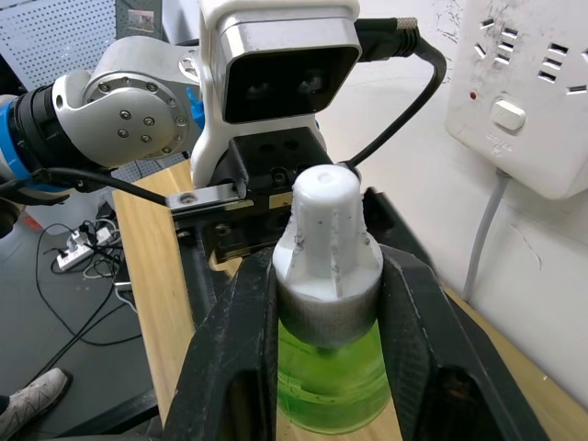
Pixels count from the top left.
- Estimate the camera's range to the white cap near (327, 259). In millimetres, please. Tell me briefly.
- Relative to the camera, the white cap near (327, 259) sits at a depth of 77 mm.
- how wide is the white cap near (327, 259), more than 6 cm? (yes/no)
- No
